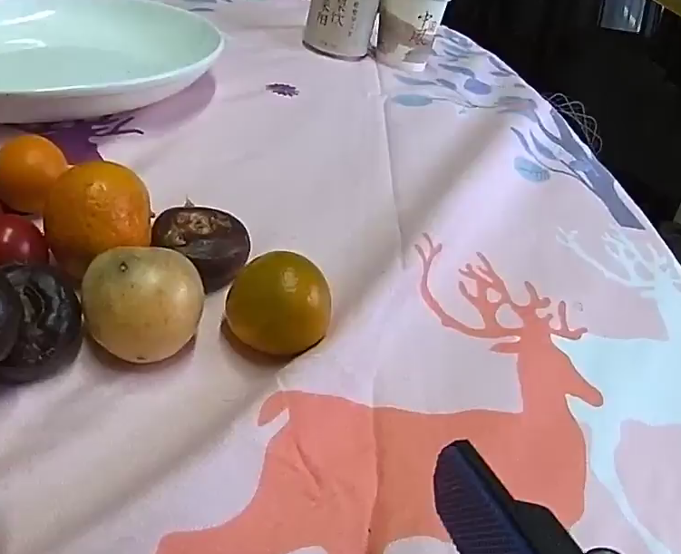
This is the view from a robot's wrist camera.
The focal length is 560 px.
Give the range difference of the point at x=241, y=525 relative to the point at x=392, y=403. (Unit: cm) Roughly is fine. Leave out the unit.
-6

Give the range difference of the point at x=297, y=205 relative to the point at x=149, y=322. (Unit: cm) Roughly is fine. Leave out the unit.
12

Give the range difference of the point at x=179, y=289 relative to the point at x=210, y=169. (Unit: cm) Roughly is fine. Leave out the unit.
-12

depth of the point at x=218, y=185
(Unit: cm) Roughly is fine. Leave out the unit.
28

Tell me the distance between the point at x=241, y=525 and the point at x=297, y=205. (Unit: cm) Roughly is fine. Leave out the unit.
18

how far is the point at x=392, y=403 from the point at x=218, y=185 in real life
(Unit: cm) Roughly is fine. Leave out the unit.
15

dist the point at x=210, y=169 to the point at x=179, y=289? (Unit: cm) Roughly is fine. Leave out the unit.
14

